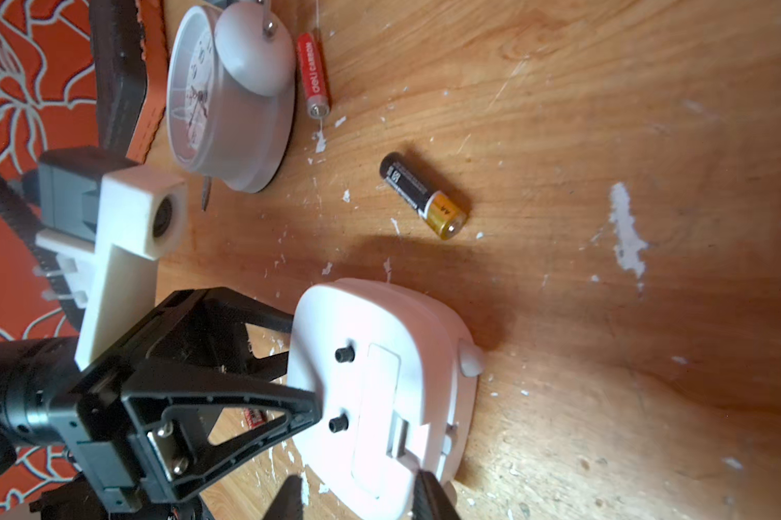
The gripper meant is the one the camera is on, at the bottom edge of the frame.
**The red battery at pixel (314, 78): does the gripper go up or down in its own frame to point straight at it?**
Up

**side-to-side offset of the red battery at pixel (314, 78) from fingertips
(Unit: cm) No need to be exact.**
Left by 3 centimetres

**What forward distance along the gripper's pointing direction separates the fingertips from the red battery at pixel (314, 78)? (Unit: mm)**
Approx. 180 millimetres

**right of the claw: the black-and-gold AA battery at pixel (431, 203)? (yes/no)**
Yes

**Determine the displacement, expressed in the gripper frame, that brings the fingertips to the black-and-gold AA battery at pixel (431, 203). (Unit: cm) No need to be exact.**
Right by 3 centimetres; up by 5 centimetres; forward by 9 centimetres

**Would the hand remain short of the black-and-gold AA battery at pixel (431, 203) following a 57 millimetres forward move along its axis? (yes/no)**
Yes

